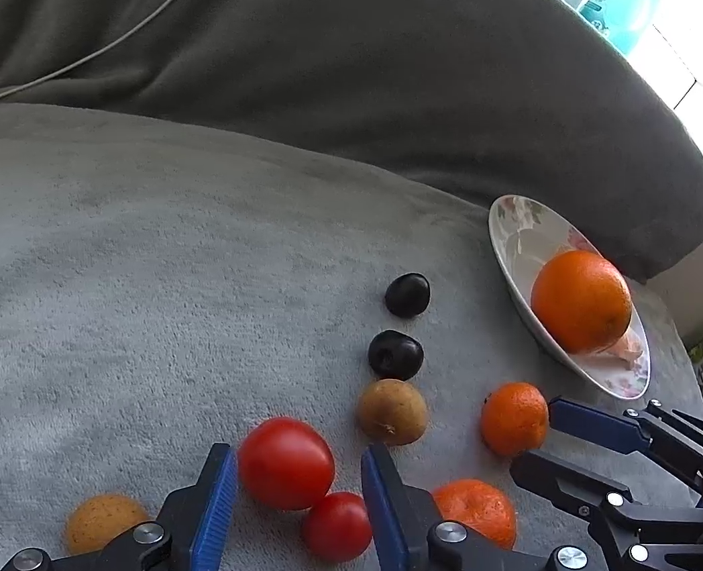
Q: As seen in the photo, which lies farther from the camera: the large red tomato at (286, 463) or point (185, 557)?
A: The large red tomato at (286, 463).
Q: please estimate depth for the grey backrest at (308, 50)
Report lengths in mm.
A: Approximately 252mm.
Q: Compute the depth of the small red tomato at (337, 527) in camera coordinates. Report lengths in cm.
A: Approximately 11.6cm.
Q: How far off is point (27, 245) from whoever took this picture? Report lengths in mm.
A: Approximately 144mm.
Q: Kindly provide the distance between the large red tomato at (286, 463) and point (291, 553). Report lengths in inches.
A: Approximately 1.4in.
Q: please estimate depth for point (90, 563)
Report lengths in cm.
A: Approximately 5.4cm.
